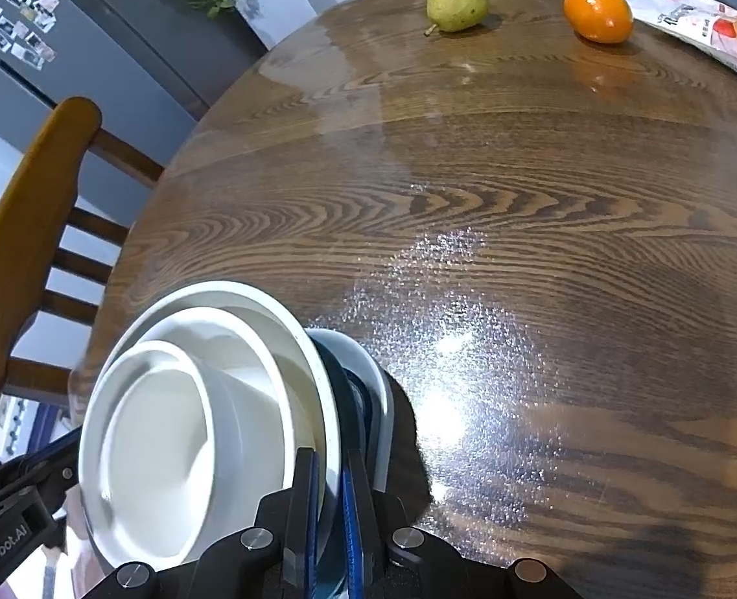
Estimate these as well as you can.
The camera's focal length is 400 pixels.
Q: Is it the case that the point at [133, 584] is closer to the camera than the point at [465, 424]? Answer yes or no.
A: yes
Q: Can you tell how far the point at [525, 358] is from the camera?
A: 0.169 m
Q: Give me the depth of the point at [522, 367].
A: 0.167 m
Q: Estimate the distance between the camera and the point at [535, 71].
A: 0.254 m
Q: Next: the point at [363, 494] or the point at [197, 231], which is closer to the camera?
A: the point at [363, 494]
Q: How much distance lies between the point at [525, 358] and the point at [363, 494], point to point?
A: 0.108 m
